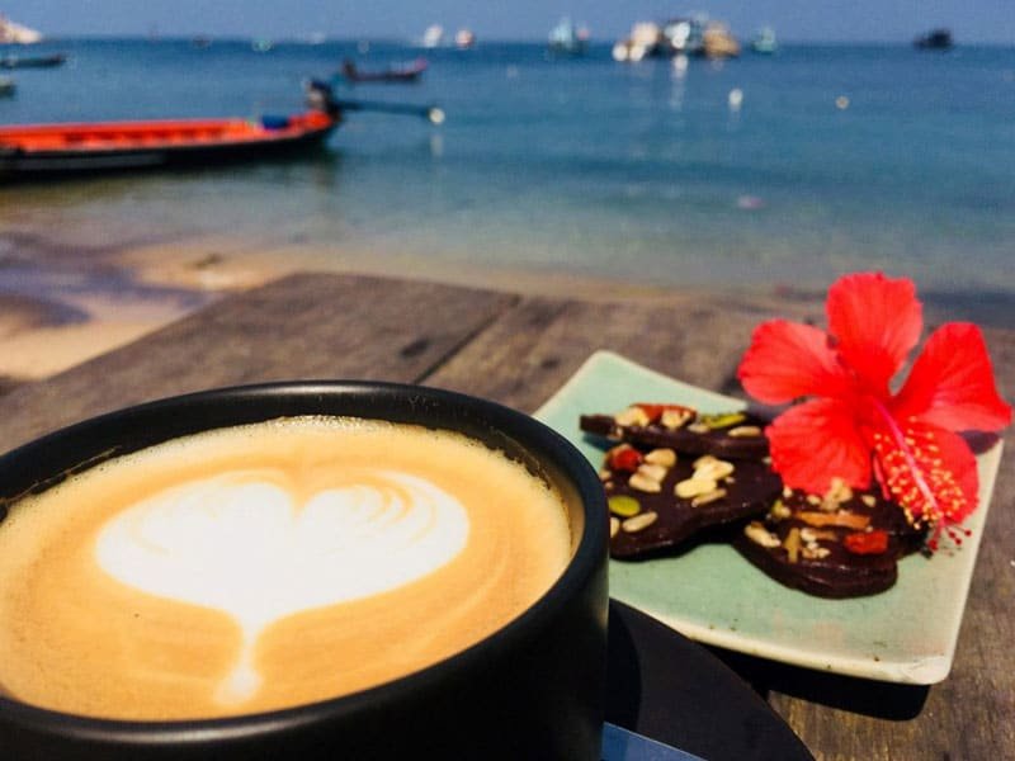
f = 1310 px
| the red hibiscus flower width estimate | 8.9 cm |
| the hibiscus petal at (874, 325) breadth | 4.4 cm |
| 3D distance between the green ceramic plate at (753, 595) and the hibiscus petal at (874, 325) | 11.6 cm |
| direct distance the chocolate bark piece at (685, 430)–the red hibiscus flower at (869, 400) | 6.8 cm |
